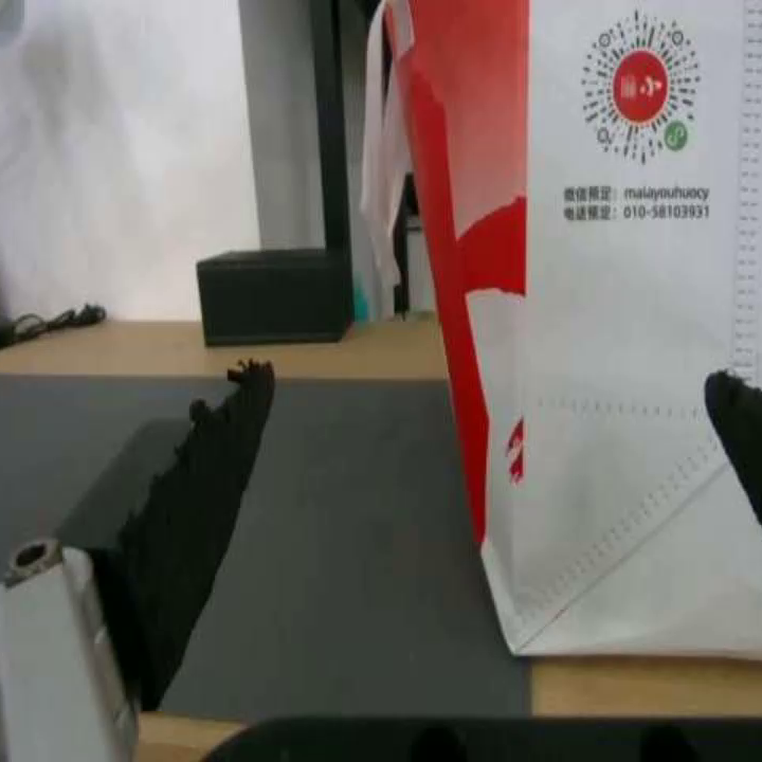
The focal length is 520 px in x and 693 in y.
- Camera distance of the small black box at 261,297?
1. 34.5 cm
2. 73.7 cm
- 2
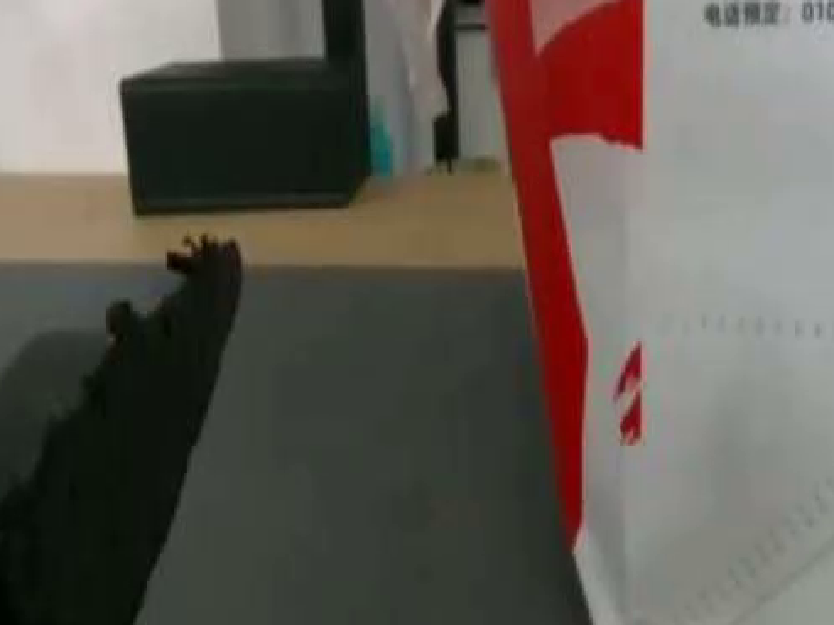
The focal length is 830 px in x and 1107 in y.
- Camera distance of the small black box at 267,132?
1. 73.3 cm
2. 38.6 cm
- 1
